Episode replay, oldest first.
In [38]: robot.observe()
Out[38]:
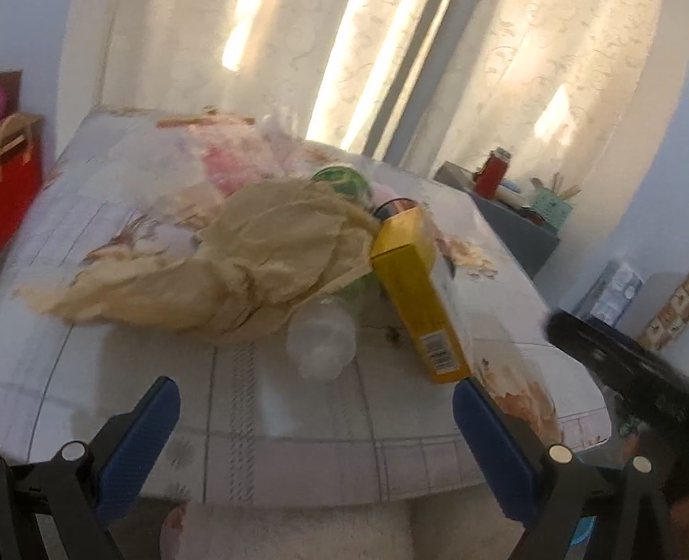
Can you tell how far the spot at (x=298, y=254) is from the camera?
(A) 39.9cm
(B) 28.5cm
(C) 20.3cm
C
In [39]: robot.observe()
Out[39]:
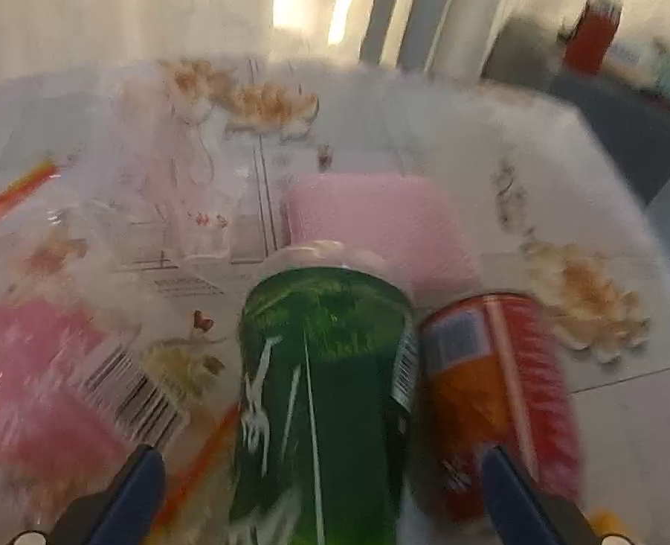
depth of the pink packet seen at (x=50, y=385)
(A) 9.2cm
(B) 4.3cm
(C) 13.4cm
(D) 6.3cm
C
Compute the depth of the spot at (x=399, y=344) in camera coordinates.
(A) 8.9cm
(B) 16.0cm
B
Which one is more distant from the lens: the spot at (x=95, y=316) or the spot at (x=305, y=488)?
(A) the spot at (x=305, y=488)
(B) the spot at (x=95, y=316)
B
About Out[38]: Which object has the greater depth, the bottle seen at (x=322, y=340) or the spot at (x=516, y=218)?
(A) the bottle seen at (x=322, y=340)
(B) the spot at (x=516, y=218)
B
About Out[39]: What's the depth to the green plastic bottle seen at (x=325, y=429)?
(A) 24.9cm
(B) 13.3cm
B
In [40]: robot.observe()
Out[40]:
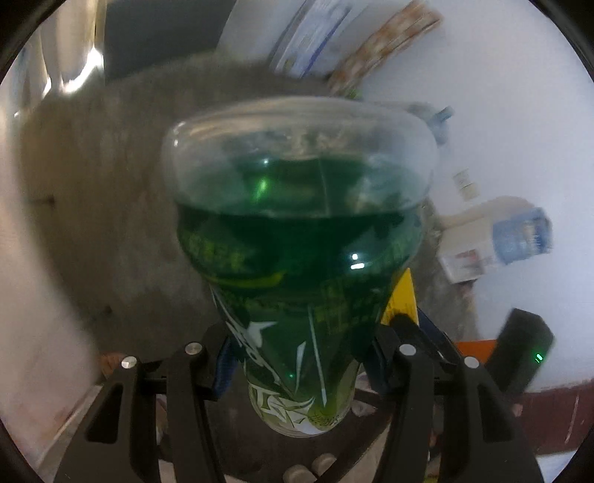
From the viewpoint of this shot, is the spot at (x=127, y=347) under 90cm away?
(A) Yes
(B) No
A
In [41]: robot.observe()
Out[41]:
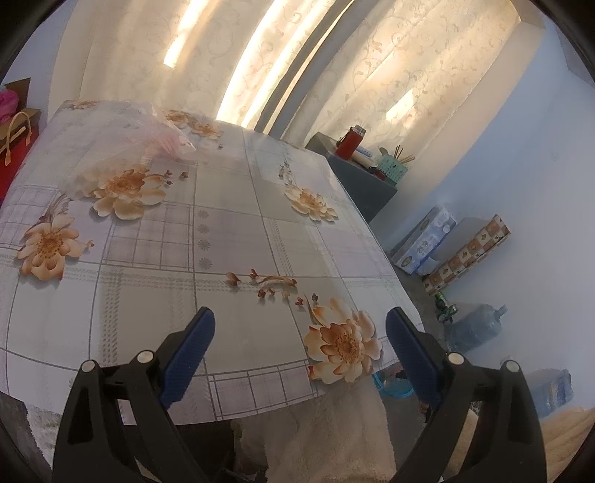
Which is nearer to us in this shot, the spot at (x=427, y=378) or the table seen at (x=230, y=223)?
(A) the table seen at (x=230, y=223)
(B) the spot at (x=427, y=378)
B
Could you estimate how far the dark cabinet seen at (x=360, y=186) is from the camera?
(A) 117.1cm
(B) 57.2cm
A
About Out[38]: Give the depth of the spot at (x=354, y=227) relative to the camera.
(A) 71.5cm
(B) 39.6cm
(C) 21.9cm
C
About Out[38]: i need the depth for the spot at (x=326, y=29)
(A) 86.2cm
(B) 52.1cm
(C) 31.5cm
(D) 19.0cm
A
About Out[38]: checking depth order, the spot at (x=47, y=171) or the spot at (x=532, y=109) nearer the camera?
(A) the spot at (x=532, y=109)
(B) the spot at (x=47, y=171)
B
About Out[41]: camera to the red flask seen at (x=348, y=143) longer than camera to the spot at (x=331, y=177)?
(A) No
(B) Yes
B
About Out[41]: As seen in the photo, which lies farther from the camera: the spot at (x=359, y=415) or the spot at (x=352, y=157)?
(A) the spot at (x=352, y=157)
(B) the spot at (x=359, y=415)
A
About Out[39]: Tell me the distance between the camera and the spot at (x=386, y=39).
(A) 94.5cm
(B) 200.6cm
A
